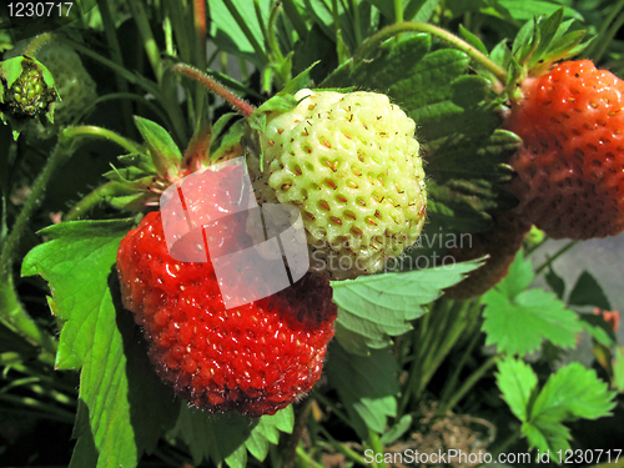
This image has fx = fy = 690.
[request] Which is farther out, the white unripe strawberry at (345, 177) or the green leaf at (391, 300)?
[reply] green leaf
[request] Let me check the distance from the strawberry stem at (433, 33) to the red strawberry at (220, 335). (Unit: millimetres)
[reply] 58
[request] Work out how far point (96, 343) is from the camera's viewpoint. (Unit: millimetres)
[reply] 106
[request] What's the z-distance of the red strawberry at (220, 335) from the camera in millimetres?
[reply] 102
